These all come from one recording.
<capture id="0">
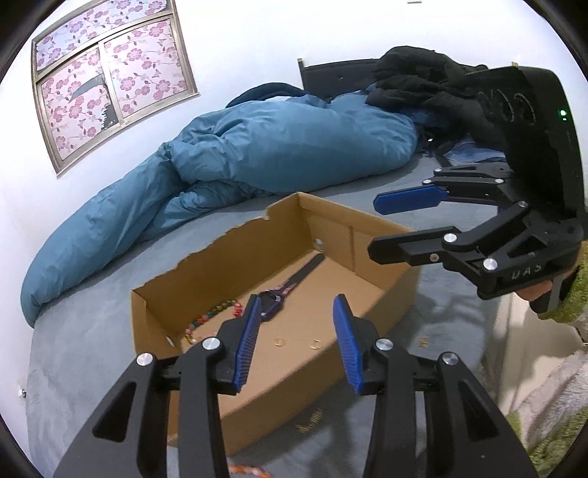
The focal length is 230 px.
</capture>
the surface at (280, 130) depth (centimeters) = 46.7
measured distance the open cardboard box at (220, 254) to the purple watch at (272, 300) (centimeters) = 9.8
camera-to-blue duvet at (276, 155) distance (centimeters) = 48.1
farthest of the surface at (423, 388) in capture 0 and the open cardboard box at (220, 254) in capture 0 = open cardboard box at (220, 254) in capture 0
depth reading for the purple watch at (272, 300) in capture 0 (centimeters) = 31.5
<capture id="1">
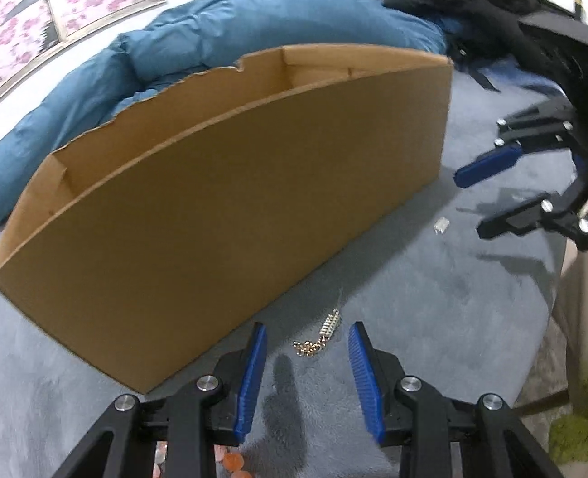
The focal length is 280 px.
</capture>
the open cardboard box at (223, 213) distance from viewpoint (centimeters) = 10.7
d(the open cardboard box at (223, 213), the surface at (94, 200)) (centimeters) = 5.0
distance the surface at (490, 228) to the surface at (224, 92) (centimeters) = 27.3
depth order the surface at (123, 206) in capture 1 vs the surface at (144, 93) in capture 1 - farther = surface at (144, 93) in capture 1
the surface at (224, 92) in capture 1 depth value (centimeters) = 26.2
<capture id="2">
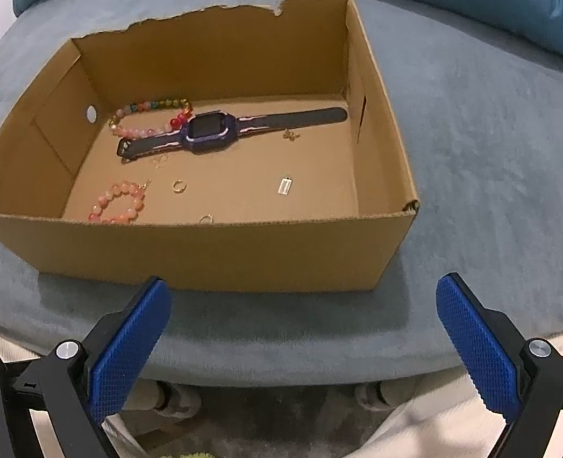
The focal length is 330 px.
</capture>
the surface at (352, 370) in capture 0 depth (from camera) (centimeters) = 7.3
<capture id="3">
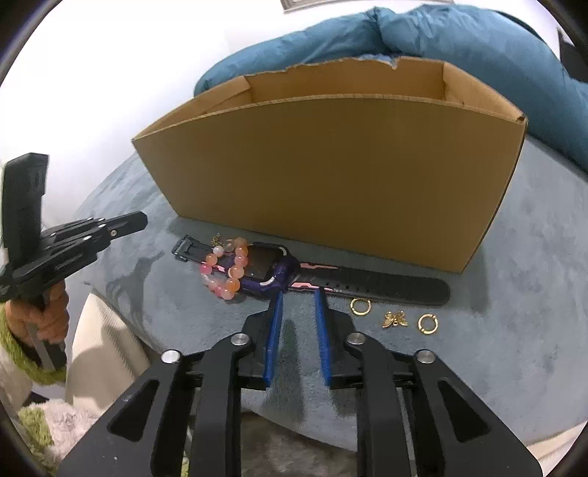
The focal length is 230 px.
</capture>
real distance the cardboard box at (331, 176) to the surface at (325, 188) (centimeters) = 1.0
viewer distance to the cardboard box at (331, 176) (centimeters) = 11.2
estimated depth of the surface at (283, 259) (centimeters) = 16.0
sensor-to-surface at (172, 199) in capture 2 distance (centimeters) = 27.8
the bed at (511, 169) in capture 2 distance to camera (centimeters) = 25.7
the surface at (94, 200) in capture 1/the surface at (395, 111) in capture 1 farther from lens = surface at (395, 111) in capture 1
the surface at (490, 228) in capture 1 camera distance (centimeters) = 13.8
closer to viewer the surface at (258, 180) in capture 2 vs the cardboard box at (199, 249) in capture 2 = cardboard box at (199, 249) in capture 2
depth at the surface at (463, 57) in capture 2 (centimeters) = 33.5
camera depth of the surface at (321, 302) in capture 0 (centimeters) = 31.1
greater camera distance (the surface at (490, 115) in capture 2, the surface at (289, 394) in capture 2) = surface at (289, 394) in capture 2
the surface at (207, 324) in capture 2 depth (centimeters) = 22.6
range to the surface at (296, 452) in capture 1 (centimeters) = 9.9
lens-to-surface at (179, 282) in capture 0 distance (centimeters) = 28.2
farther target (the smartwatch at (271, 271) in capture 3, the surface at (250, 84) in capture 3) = surface at (250, 84) in capture 3
